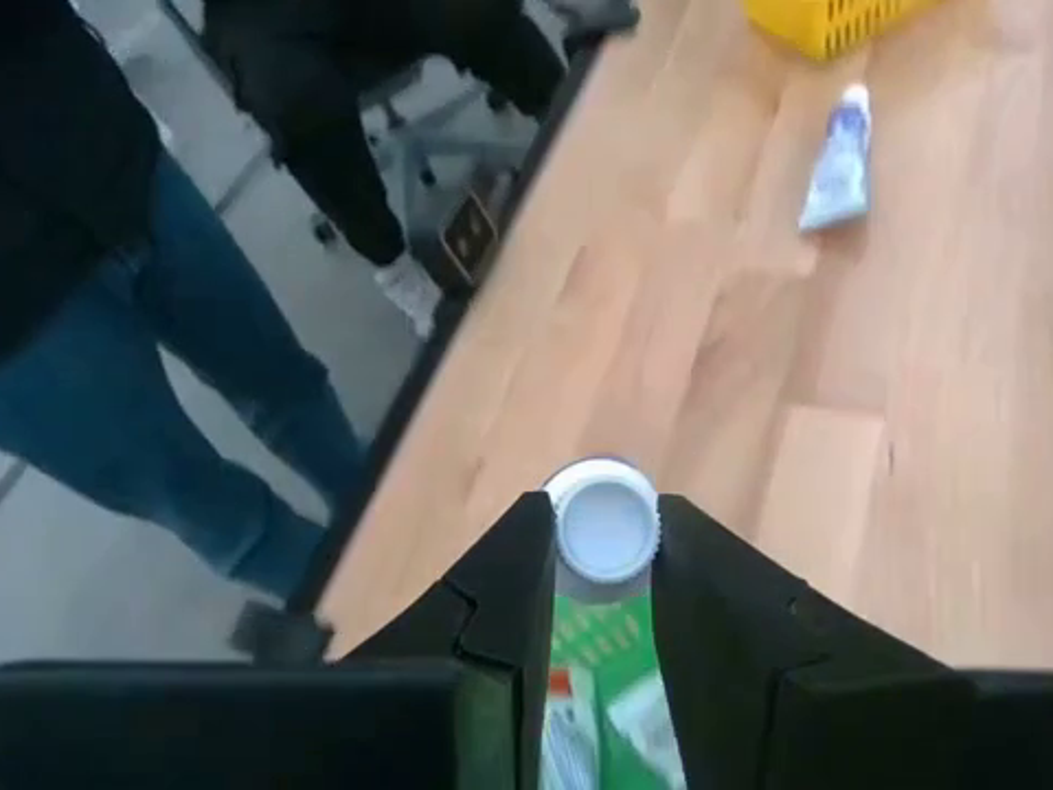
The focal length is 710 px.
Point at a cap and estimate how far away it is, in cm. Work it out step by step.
Location: (602, 492)
Edges: (596, 457), (615, 598)
Apparent size = sqrt((615 - 596)^2 + (598 - 457)^2) = 142 px
True size: about 2.0 cm
Depth = focal length * true size / apparent size = 710 * 2.0 / 142 = 10.0 cm
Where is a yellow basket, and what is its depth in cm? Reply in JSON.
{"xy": [821, 34], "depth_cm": 43.0}
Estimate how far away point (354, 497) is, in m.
0.392
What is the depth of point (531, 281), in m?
0.435
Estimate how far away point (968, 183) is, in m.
0.366
